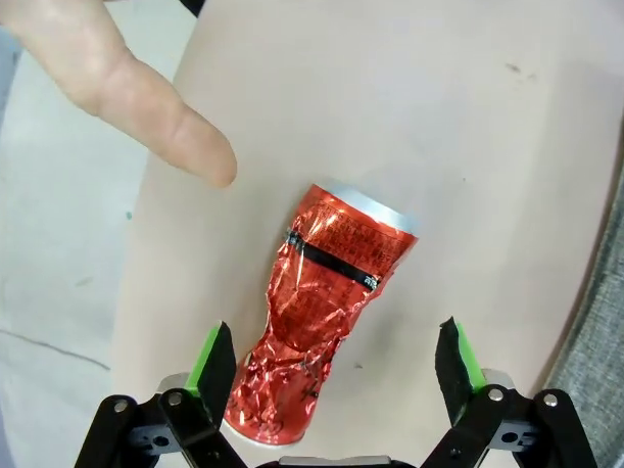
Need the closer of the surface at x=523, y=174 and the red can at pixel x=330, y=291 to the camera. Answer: The red can at pixel x=330, y=291
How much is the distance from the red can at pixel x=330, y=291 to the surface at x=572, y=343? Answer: ~17.2 cm
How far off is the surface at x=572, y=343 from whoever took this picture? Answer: ~19.0 cm
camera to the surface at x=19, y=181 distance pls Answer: ~107.6 cm
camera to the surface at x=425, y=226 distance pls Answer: ~18.7 cm
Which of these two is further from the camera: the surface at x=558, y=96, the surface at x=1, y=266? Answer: The surface at x=1, y=266
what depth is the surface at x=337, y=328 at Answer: ~15.2 cm
